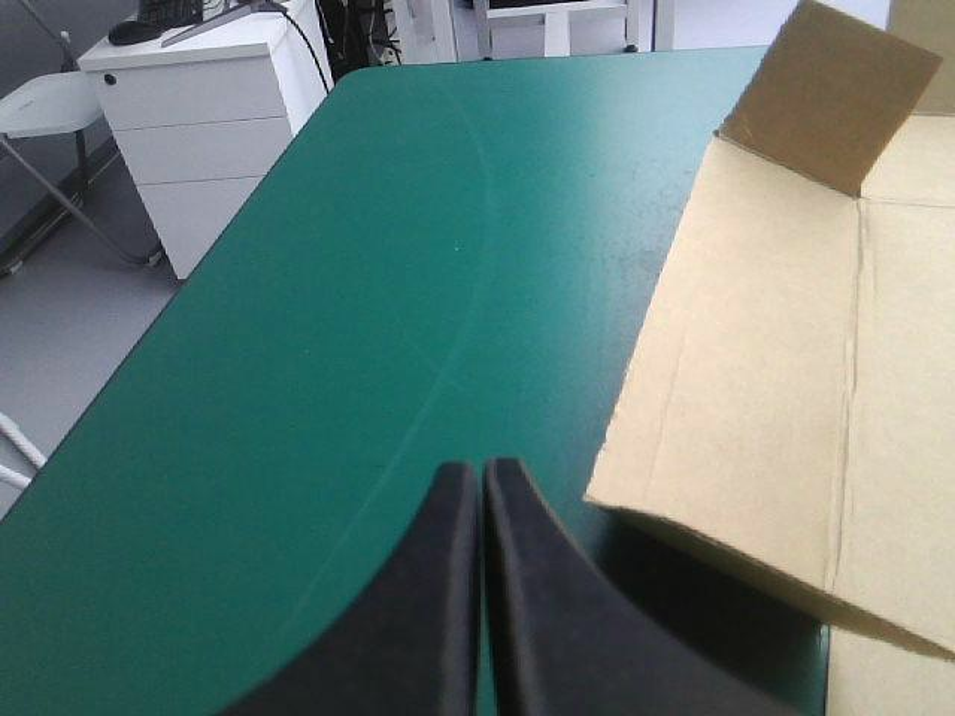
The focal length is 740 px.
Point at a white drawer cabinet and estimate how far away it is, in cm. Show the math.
Pixel: (211, 121)
Edges: (127, 166), (329, 76)
Size in pixels = √((329 - 127)² + (166 - 76)²) = 221 px
True size ≈ 54.1 cm
Depth = focal length × true size / size in pixels = 740 × 54.1 / 221 = 181.1 cm
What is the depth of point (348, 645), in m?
0.070
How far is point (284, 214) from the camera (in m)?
0.544
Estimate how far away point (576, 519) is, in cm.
31.4
